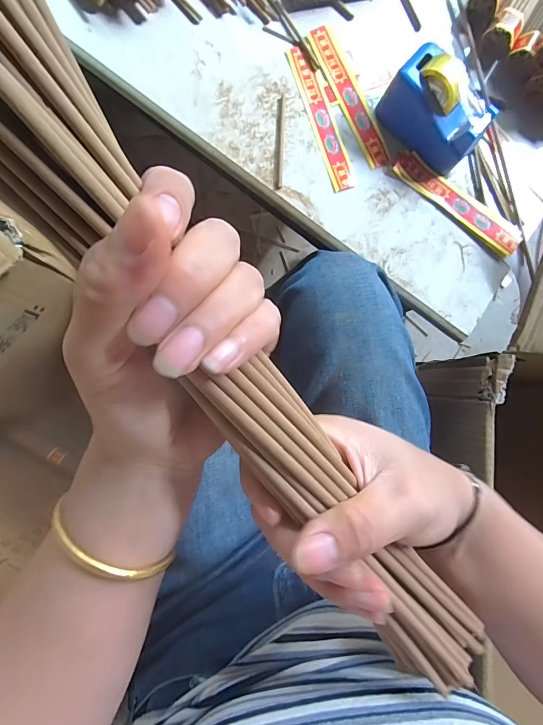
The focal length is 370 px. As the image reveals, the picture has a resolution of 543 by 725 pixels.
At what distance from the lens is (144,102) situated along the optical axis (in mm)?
352

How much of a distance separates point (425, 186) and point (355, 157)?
0.08 metres

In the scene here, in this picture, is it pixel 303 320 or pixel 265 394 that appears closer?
pixel 265 394

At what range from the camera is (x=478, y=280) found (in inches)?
15.10

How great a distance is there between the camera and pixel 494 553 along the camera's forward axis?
20.2cm

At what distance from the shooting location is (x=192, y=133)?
1.163 ft

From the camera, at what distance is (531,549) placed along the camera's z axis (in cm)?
20.5

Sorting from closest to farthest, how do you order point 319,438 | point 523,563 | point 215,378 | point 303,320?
point 215,378 < point 319,438 < point 523,563 < point 303,320

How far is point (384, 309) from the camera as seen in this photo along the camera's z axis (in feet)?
1.06

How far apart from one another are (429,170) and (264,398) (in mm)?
359

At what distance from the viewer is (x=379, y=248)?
0.37 meters

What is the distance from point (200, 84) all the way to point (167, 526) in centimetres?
39.1

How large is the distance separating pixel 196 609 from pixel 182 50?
515 millimetres

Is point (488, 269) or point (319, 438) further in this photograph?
point (488, 269)

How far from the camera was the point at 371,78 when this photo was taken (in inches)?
14.98

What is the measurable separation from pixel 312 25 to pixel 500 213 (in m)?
0.27

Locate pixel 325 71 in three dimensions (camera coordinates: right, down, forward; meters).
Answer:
(0.055, -0.293, 0.372)

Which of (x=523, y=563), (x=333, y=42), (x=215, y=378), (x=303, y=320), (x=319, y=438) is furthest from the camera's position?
(x=333, y=42)

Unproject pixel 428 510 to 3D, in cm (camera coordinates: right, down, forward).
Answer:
(6.8, 6.4, 15.9)

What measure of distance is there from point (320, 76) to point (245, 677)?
529mm

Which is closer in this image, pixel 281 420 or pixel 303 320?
pixel 281 420

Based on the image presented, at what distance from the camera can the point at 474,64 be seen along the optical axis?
1.285 feet

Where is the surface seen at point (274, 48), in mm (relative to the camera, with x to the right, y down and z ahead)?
(3, -313, 368)
